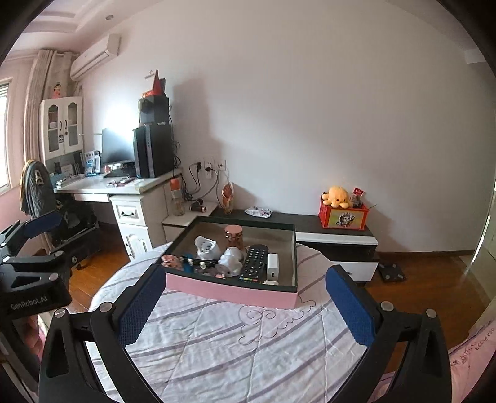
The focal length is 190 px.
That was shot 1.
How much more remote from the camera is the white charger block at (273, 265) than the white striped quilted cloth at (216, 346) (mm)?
129

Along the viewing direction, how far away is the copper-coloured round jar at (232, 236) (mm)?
465

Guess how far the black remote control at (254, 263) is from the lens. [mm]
385

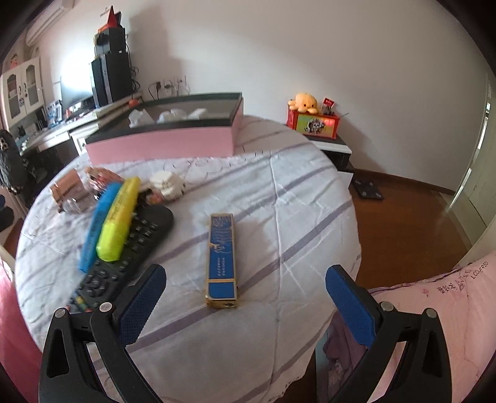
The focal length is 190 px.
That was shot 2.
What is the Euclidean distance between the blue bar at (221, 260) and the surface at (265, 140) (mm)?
235

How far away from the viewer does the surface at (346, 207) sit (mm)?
190

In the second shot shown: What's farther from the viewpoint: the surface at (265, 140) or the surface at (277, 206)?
surface at (265, 140)

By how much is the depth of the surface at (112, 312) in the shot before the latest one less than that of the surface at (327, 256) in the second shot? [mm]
83

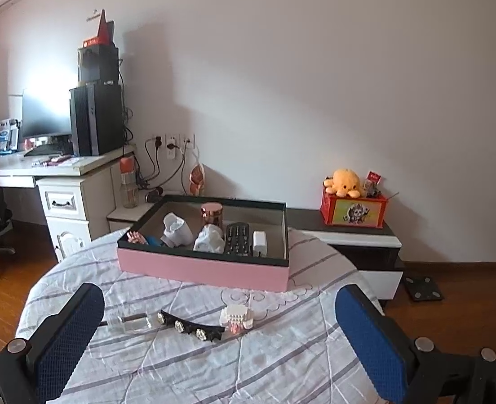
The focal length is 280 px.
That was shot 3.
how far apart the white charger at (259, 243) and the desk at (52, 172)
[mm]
1088

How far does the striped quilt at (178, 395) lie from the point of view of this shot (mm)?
228

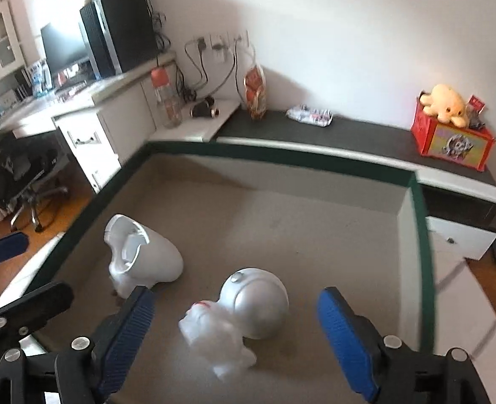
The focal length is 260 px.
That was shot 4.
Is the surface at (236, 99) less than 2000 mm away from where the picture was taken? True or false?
True

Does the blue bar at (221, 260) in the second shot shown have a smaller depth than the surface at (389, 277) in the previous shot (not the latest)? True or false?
True

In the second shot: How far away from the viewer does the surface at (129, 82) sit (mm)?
946

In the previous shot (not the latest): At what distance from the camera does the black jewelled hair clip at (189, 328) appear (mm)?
317

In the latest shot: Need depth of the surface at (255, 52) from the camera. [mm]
989

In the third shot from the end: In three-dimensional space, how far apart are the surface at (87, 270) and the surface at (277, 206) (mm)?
192

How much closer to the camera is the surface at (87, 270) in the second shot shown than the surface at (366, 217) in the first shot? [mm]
1003

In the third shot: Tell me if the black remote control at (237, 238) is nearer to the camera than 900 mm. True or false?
True

